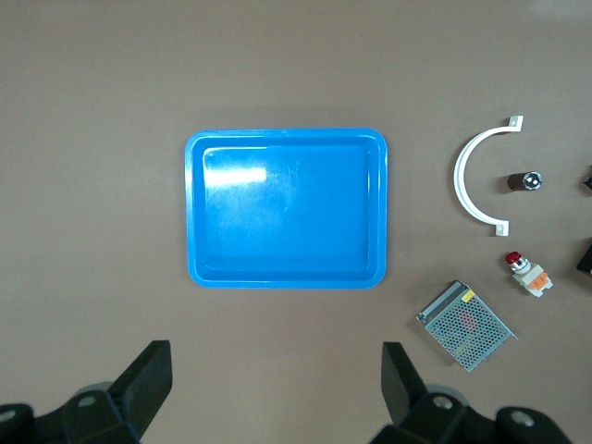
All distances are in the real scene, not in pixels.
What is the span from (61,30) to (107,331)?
0.532 metres

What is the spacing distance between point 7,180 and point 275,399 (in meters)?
0.618

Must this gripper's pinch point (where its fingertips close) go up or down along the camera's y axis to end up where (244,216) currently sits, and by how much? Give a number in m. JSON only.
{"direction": "up", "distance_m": 0.078}

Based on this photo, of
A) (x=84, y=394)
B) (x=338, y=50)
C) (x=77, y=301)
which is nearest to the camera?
(x=84, y=394)

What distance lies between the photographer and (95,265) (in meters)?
0.640

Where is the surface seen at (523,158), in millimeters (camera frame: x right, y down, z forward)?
(380, -114, 602)

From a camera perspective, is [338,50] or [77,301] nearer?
[338,50]

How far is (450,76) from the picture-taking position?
596mm

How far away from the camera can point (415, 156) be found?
0.608 m

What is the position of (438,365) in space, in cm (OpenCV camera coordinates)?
(24.9, 24.9, 63.3)

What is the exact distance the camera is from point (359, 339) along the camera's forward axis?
63.5 centimetres

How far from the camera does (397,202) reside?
24.20 inches

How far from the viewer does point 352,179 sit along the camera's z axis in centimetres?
61.4

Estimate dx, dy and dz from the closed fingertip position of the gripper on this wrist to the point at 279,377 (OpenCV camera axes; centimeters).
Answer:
(-2.4, 21.2, 48.0)

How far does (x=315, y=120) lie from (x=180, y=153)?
24.0cm

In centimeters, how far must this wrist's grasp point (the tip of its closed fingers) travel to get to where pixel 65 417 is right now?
8.6

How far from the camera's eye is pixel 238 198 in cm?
62.1

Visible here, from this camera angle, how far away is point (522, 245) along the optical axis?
613mm

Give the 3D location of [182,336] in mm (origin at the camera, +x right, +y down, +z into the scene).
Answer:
(-210, 199, 644)

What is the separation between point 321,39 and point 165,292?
1.692 feet

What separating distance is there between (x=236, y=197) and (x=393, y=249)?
0.287m

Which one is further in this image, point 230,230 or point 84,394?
point 230,230

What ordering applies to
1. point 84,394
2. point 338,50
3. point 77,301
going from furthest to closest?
point 77,301
point 338,50
point 84,394

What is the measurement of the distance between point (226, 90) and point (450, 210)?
0.436 m

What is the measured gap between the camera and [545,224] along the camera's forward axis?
0.609 metres

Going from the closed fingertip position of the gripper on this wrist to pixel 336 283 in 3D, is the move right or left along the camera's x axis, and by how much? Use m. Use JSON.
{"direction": "right", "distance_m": 0.073}

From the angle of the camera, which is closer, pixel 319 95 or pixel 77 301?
pixel 319 95
